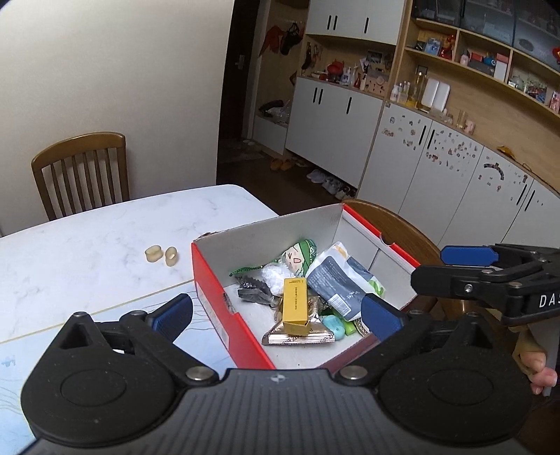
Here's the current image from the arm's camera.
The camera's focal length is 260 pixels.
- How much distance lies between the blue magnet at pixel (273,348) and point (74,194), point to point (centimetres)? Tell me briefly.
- I can't answer that: there isn't a blue magnet in the photo.
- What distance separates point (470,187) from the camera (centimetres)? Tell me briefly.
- It's roughly 137.4 cm from the lens.
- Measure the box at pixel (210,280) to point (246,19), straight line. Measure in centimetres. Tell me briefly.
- That's roughly 318.2 cm.
